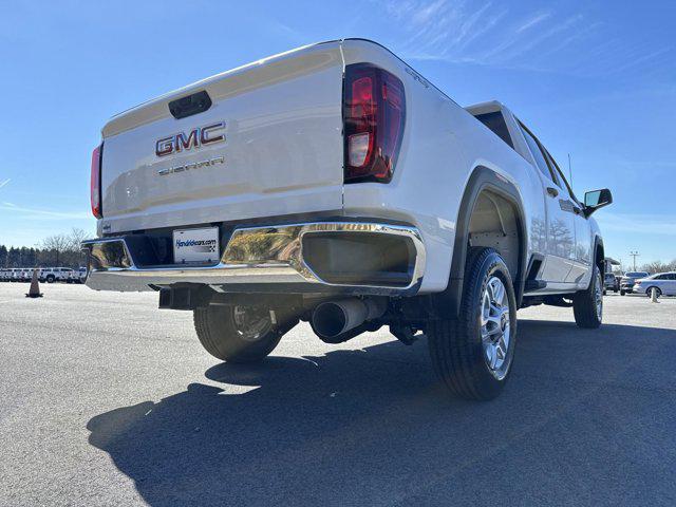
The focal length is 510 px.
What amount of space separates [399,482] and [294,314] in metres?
1.61

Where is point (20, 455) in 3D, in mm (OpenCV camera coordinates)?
(-1440, 918, 2303)

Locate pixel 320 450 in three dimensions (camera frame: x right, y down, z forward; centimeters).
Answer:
(-8, 92, 236)

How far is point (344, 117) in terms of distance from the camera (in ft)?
7.52

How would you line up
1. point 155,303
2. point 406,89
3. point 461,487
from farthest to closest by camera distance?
point 155,303
point 406,89
point 461,487

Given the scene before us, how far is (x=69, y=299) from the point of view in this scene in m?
14.5

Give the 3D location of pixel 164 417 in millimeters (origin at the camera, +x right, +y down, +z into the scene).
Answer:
(-984, 930, 2873)

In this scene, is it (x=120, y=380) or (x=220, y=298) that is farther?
(x=120, y=380)

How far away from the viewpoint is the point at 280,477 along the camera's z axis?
206cm

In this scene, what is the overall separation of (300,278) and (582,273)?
4.89 m

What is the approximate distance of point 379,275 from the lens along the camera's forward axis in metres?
2.26

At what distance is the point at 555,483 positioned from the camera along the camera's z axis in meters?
2.01

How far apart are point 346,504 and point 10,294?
20.4 meters

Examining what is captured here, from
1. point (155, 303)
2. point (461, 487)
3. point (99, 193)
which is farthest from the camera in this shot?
point (155, 303)

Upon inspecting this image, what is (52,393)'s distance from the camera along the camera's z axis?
11.2 feet

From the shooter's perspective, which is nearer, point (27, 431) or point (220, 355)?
point (27, 431)

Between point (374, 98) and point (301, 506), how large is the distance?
1.68 metres

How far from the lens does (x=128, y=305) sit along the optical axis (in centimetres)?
1172

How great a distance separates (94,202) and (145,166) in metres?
0.66

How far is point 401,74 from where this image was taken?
2.44 m

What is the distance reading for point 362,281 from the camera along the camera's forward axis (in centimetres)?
223

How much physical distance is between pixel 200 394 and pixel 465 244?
6.47ft

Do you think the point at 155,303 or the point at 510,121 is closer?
the point at 510,121
